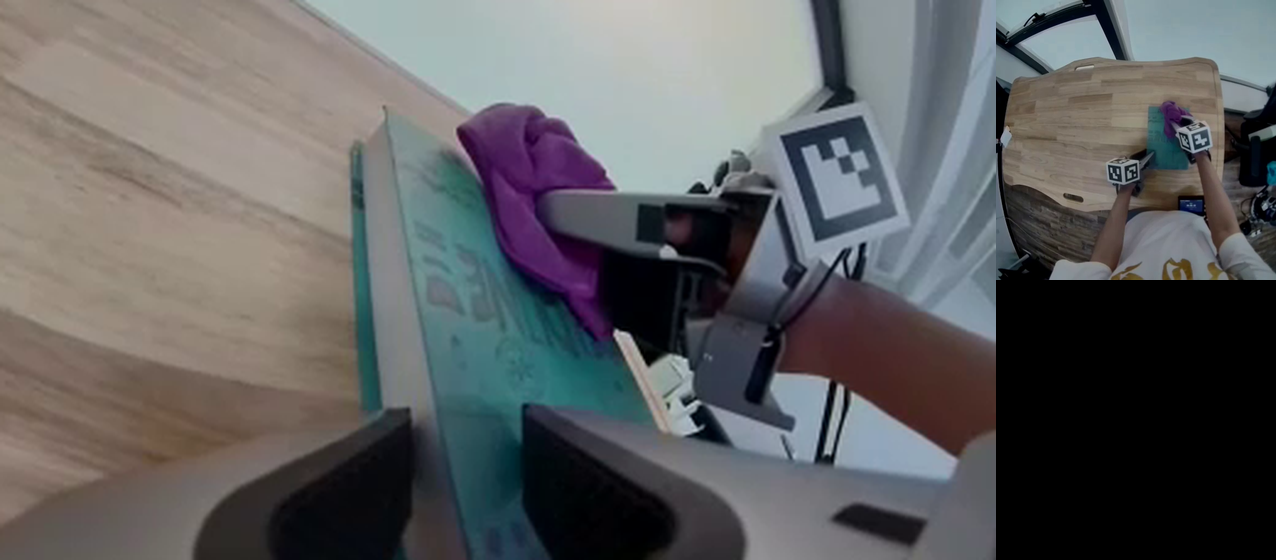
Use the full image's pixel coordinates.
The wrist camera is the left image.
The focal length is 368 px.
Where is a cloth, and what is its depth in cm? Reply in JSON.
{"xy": [521, 184], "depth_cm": 20.7}
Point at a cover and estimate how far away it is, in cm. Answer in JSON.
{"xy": [452, 318], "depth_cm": 13.6}
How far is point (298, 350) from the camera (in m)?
0.115
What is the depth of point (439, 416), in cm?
11.0
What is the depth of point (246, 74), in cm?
19.0
